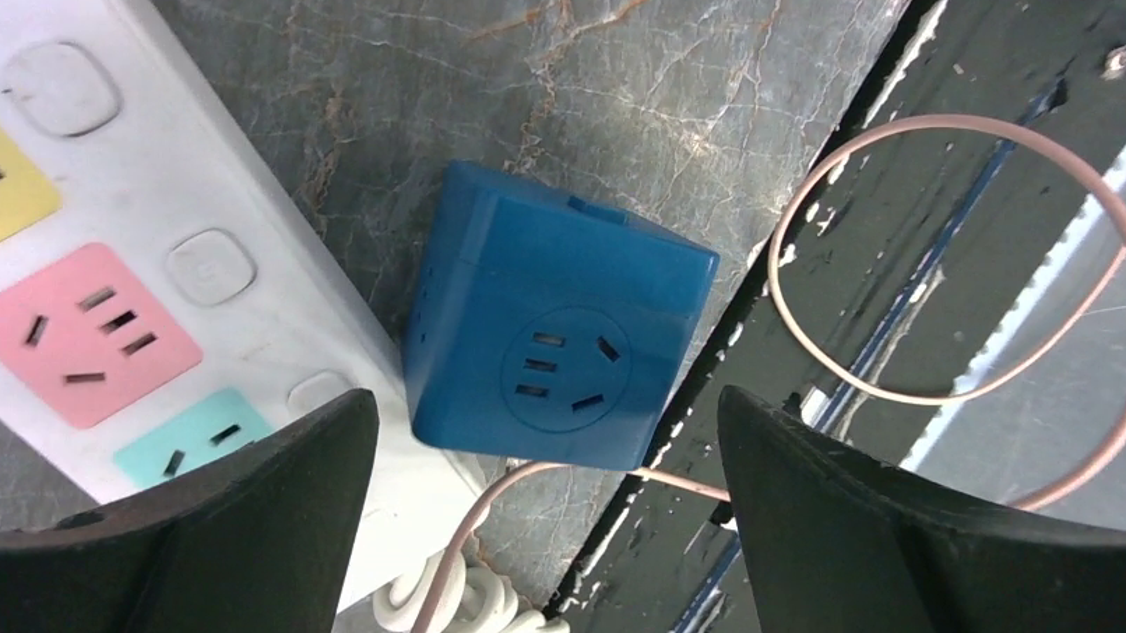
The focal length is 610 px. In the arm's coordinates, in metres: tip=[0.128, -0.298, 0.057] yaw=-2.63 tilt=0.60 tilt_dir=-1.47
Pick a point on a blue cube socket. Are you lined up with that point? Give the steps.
Blue cube socket: at (562, 291)
Going straight down, the gripper lands at: (545, 402)
Error right in the image ~ 0.002 m
Error up in the image ~ 0.031 m
Image right, in the arm's axes = (cos(yaw), sin(yaw)) = (cos(-2.63), sin(-2.63)) = (-0.872, -0.490)
Image up, in the arm's axes = (-sin(yaw), cos(yaw)) = (0.490, -0.872)
Move = error right * image right + error up * image up = 0.002 * (-0.872, -0.490) + 0.031 * (0.490, -0.872) = (0.013, -0.028) m
Goal = tip + move = (0.128, -0.298) + (0.013, -0.028) = (0.141, -0.326) m
Distance to move = sqrt(0.013**2 + (-0.028)**2) = 0.031 m
Lined up (within 0.02 m)? 0.031 >= 0.02, so no
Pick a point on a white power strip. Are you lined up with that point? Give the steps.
White power strip: at (162, 319)
Going straight down, the gripper lands at: (545, 402)
Error right in the image ~ -0.085 m
Error up in the image ~ 0.025 m
Image right, in the arm's axes = (cos(yaw), sin(yaw)) = (cos(-2.63), sin(-2.63)) = (-0.872, -0.490)
Image up, in the arm's axes = (-sin(yaw), cos(yaw)) = (0.490, -0.872)
Move = error right * image right + error up * image up = -0.085 * (-0.872, -0.490) + 0.025 * (0.490, -0.872) = (0.086, 0.020) m
Goal = tip + move = (0.128, -0.298) + (0.086, 0.020) = (0.214, -0.278) m
Distance to move = sqrt(0.086**2 + 0.020**2) = 0.088 m
Lined up (within 0.02 m)? 0.088 >= 0.02, so no
